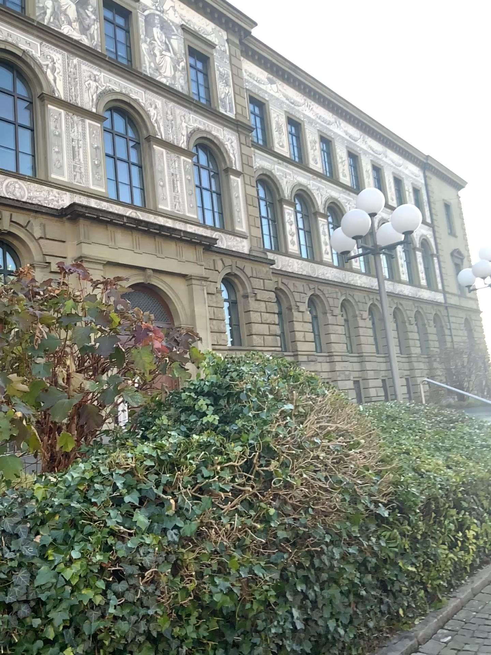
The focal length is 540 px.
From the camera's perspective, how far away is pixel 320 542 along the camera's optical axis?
3.27 m

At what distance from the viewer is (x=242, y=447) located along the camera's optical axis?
9.94 feet

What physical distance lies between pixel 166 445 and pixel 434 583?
2.61 metres

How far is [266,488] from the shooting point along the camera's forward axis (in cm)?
319

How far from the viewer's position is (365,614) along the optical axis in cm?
341

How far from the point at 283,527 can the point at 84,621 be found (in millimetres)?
1316

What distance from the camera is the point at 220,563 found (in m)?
2.61

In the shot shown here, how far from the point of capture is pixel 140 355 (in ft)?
11.4

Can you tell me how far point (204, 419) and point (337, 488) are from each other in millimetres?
1045

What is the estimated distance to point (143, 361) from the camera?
3467 millimetres

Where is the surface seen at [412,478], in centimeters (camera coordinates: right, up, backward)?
(137, -129, -443)

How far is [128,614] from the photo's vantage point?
2164 millimetres

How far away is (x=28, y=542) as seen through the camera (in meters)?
2.16

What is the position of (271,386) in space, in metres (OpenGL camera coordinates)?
(0.19, -0.46, -3.77)

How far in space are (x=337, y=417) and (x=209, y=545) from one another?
5.56 ft

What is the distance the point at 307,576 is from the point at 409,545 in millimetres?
1351

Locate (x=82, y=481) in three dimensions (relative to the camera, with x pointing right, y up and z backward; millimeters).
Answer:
(-736, -727, -2461)
